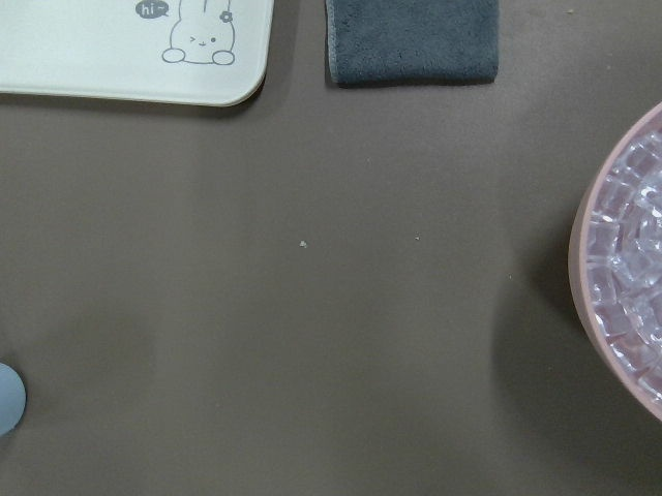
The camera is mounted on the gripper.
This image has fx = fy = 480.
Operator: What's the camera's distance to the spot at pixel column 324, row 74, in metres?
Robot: 0.364 metres.
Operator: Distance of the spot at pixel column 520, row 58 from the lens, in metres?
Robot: 0.346 metres.
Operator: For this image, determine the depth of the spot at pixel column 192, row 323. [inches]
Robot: 14.3 inches.
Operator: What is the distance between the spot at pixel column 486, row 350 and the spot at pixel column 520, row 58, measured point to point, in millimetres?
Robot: 212 millimetres.
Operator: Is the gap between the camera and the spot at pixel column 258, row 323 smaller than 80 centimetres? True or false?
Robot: True.
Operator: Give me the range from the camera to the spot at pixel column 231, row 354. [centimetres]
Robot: 35.7 centimetres.
